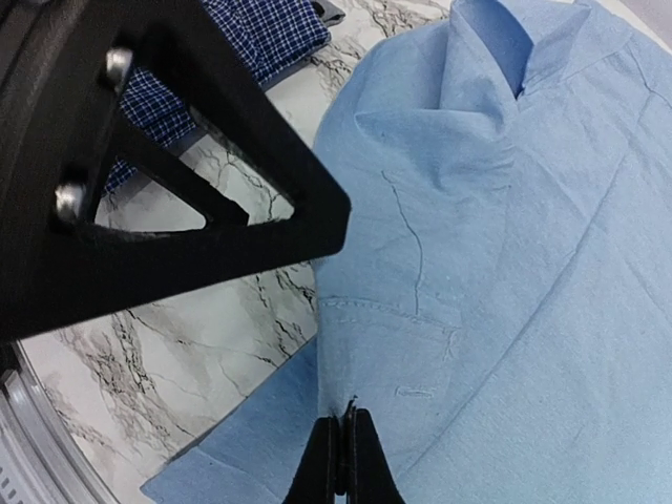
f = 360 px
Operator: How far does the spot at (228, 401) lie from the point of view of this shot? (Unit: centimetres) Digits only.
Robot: 18.8
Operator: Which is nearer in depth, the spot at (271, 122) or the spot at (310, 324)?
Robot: spot at (271, 122)
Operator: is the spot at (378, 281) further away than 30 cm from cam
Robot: no
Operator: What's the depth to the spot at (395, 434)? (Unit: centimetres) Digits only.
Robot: 17.8
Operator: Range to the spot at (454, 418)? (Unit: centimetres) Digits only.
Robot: 18.0
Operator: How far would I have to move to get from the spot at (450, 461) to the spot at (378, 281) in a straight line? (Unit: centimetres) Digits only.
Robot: 11.4
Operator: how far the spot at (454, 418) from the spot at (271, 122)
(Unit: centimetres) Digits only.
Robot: 18.4
